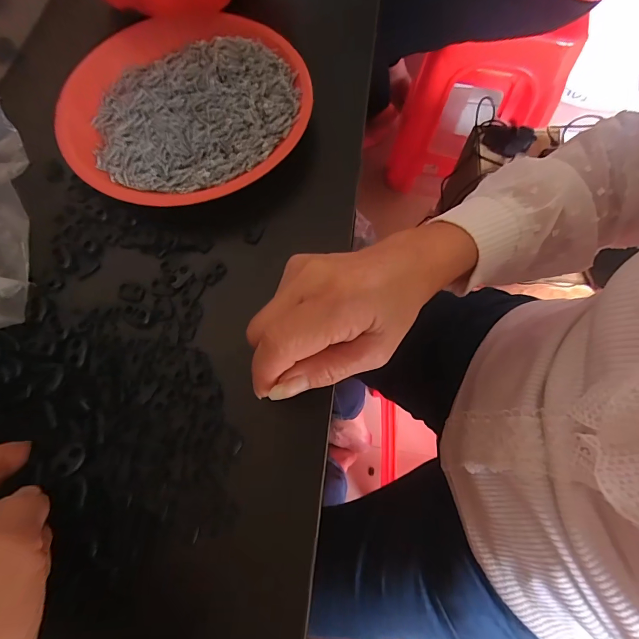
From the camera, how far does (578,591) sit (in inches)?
9.83

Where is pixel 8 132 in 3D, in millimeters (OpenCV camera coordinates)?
(-240, -144, 284)

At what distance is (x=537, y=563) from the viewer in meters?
0.271

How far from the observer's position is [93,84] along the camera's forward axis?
316 millimetres

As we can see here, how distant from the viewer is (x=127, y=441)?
0.225 metres

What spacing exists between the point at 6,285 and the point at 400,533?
16.66 inches

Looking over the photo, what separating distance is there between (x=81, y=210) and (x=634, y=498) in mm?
387

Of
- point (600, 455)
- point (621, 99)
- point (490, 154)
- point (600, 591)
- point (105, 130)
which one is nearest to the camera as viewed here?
point (600, 455)

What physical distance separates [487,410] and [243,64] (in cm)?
35.0

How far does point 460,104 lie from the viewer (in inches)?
55.37

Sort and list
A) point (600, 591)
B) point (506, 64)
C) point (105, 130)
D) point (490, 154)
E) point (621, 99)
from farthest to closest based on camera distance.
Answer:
point (621, 99) > point (506, 64) > point (490, 154) > point (105, 130) > point (600, 591)

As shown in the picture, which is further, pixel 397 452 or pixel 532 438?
pixel 397 452

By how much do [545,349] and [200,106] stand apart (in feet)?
1.131

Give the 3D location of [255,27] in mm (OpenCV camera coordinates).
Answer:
(-55, -250, 315)

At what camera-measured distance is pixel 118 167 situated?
0.897 feet

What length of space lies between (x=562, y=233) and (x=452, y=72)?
2.488 feet

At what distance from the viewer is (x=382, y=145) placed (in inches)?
47.12

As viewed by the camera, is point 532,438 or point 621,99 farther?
point 621,99

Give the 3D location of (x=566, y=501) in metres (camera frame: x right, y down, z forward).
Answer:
(0.165, 0.121, 0.244)

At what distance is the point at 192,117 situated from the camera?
0.300 metres

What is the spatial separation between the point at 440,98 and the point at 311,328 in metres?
0.963

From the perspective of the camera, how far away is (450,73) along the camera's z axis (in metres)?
0.840

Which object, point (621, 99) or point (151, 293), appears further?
point (621, 99)
